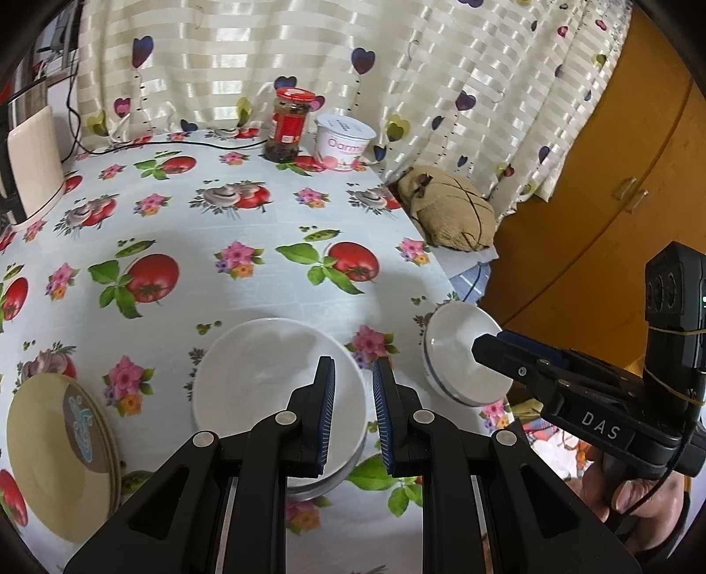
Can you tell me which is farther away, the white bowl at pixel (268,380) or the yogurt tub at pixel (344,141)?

the yogurt tub

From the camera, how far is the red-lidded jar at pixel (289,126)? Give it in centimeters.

37.8 centimeters

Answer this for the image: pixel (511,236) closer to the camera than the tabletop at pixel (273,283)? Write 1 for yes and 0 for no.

0

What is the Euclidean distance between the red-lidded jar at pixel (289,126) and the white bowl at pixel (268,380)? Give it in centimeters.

40.2 centimeters

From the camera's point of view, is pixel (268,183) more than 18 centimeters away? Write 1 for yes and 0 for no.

1

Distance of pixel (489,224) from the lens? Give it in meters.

0.656 meters

